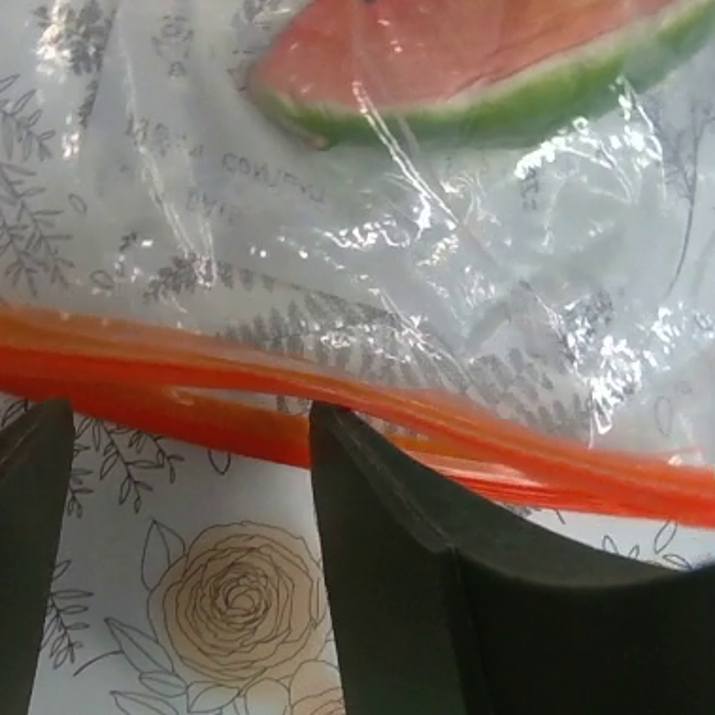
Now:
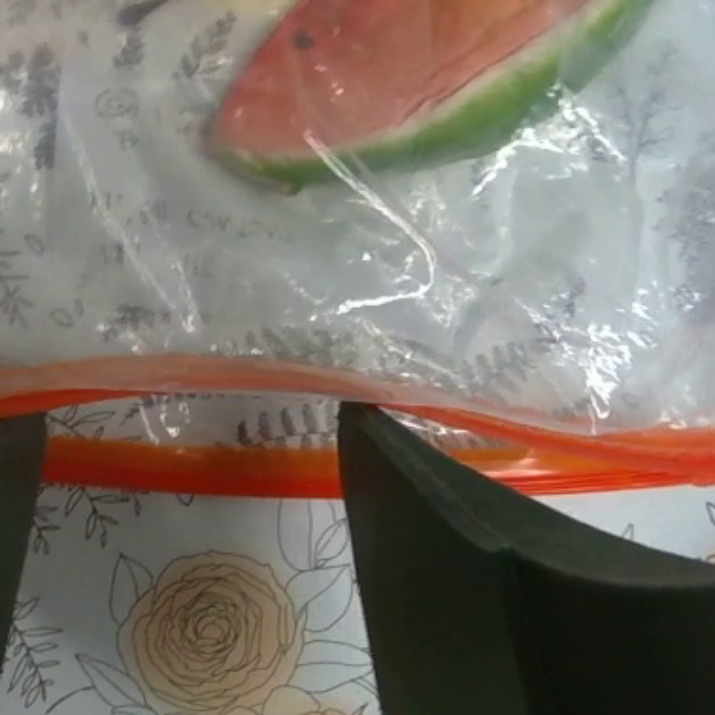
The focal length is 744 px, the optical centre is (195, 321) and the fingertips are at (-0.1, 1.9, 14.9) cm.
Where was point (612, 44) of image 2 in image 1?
[681, 51]
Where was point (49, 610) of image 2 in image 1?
[81, 573]
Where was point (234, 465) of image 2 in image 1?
[272, 432]
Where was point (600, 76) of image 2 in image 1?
[665, 80]
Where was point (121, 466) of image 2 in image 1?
[158, 423]
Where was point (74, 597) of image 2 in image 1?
[106, 561]
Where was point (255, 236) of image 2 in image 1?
[287, 190]
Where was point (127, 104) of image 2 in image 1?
[179, 28]
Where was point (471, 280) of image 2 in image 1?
[497, 277]
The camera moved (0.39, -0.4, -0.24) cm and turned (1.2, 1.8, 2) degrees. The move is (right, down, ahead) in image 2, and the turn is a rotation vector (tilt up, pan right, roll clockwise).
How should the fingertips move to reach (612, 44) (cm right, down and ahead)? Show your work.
Same point in image 1: (681, 51)
Lens distortion: too large to triangulate
Estimated depth ~ 17.3 cm
Right of the camera = (x - centre x) * depth / focal length = (612 - 195) * 17.3 / 744 = 9.7 cm
Down from the camera = (y - centre y) * depth / focal length = (44 - 321) * 17.3 / 744 = -6.4 cm
From the fingertips = (right, down, depth) - fingertips = (9.7, -6.4, 17.3) - (-0.1, 1.9, 14.9) = (9.8, -8.3, 2.4) cm
Between the fingers? no
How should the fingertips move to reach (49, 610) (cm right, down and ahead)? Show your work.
Same point in image 1: (81, 573)
Lens distortion: small
Corrected for the turn = (81, 573) rotated by (-1.2, -1.8, -2) degrees = (65, 596)
Shift in x = 65 - 49 = 16 px
Pixels from centre = 65 - 195 = -130 px
Depth = (focal length * move right - pixels from centre * move ahead) / shift = (744 * 0.39 - (-130) * (-0.24)) / 16 = (290.16 - 31.2) / 16 = 258.96 / 16 = 16.2 cm
Right of the camera = (x - centre x) * depth / focal length = (49 - 195) * 16.2 / 744 = -3.2 cm
Down from the camera = (y - centre y) * depth / focal length = (610 - 321) * 16.2 / 744 = 6.3 cm
From the fingertips = (right, down, depth) - fingertips = (-3.2, 6.3, 16.2) - (-0.1, 1.9, 14.9) = (-3.1, 4.4, 1.3) cm
Between the fingers? no
